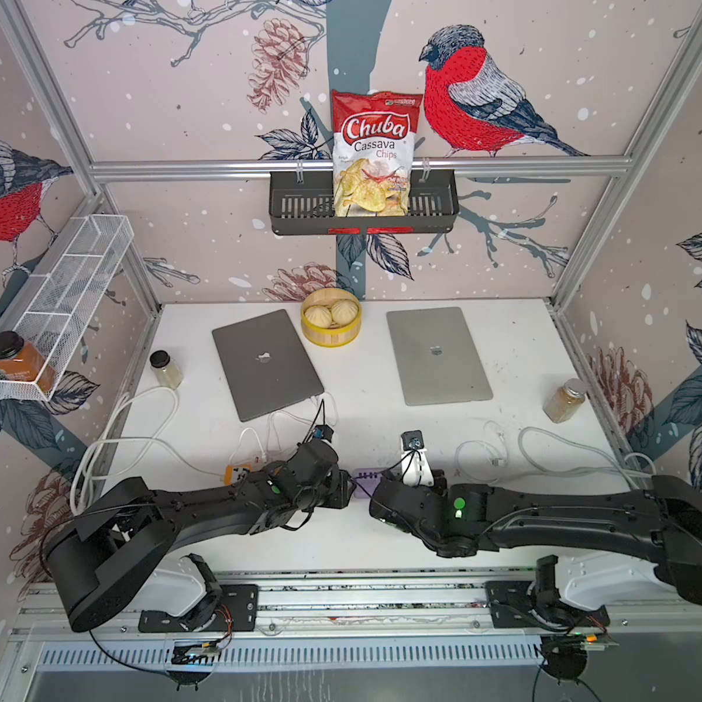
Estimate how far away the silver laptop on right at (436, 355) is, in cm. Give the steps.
Endpoints: (397, 363), (475, 347)
Real size ~ 21.6 cm
Size in the image = sqrt((475 - 397)**2 + (363 - 347)**2) = 80 px
Focal length ~ 430 px
Depth = focal length * real size / size in the image = 430 * 21.6 / 80 = 116.1 cm
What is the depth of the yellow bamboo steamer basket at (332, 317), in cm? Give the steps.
Endpoints: (301, 317), (362, 317)
Real size ~ 16.3 cm
Size in the image = 362 - 301 = 61 px
Depth = focal length * real size / size in the image = 430 * 16.3 / 61 = 114.9 cm
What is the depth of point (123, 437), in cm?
96.5
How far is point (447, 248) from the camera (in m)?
1.18
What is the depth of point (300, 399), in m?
1.02
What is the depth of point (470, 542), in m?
0.54
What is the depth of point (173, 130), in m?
0.90
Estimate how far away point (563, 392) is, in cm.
92.4
